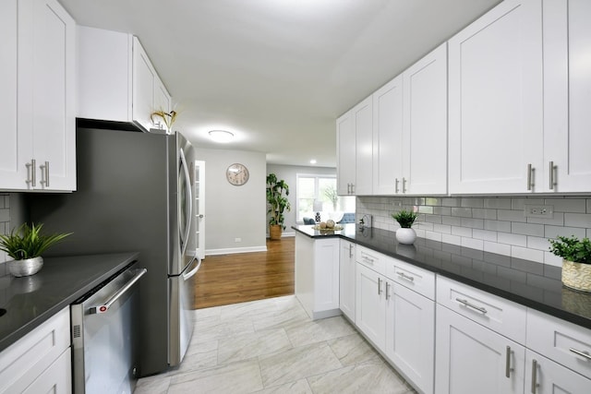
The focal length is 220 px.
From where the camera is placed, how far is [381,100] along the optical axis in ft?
7.13

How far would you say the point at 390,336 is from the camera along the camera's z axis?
1.67 m

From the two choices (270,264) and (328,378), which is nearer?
(328,378)

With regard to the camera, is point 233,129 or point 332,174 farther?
point 332,174

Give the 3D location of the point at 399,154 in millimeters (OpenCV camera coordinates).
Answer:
(917, -375, 1965)

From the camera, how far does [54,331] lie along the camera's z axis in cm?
87

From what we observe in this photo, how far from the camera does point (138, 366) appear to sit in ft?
5.26

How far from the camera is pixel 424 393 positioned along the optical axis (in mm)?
1390

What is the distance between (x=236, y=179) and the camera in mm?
5352

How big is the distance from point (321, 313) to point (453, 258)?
150 cm

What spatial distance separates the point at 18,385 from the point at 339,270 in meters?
2.20

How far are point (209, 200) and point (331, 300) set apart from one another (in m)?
3.81

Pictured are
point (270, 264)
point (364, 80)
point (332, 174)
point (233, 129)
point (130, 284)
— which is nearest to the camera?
point (130, 284)

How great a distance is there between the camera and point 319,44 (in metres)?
1.61

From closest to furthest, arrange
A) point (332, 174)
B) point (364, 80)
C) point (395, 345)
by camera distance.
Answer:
point (395, 345) < point (364, 80) < point (332, 174)

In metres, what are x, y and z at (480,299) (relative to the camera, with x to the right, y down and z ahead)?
(0.90, 0.50, 1.08)

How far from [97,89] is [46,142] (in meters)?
0.53

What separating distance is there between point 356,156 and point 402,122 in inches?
28.6

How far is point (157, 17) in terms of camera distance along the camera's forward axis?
4.55ft

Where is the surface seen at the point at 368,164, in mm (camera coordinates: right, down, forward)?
(789, -347, 2393)

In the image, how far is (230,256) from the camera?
16.6ft

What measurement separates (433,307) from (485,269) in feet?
1.17

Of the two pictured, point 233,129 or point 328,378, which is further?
point 233,129
